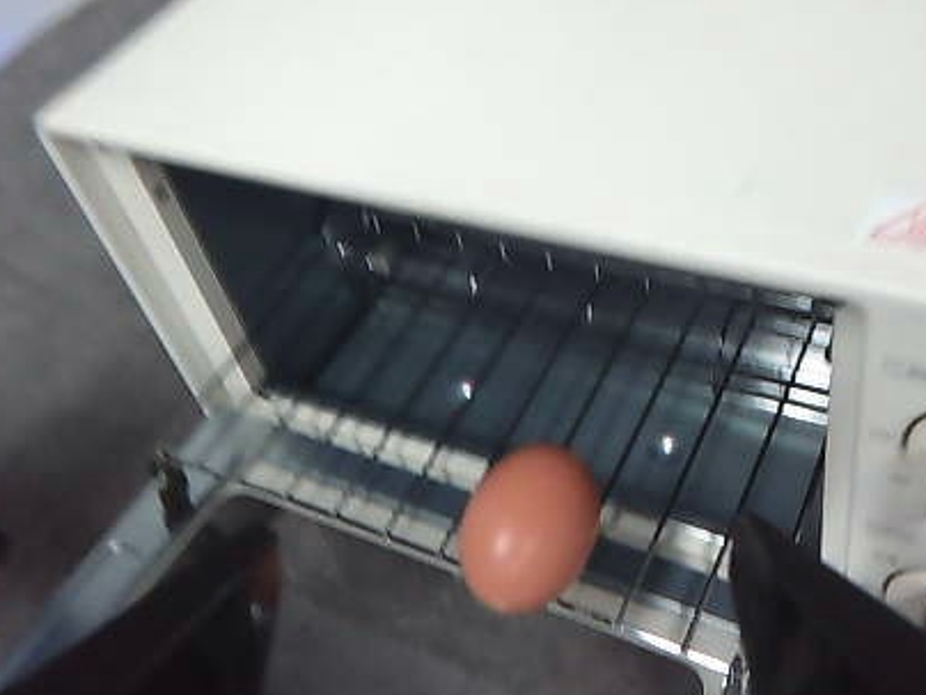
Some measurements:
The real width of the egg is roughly 4.5 cm.
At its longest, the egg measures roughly 6.3 cm.
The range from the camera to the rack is 51.2 cm.
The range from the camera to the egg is 35.7 cm.
